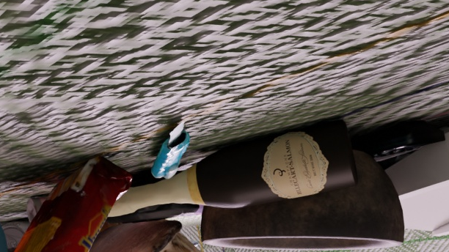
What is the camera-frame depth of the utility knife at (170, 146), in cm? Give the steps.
Edges: (183, 120), (157, 178)
Real span across the line of sight ≈ 3.8 cm
Span in pixels = √((183 - 157)² + (178 - 120)²) = 64 px
Focal length ≈ 670 px
Depth = focal length · real span / span in pixels = 670 · 3.8 / 64 = 39.8 cm
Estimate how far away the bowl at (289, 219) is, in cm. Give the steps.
Edges: (202, 210), (401, 204)
Real span across the line of sight ≈ 16.4 cm
Span in pixels = √((401 - 202)² + (210 - 204)²) = 199 px
Depth = focal length · real span / span in pixels = 670 · 16.4 / 199 = 55.2 cm
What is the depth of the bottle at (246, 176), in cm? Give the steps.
Edges: (111, 210), (353, 150)
Real span across the line of sight ≈ 17.8 cm
Span in pixels = √((353 - 111)² + (210 - 150)²) = 249 px
Depth = focal length · real span / span in pixels = 670 · 17.8 / 249 = 47.9 cm
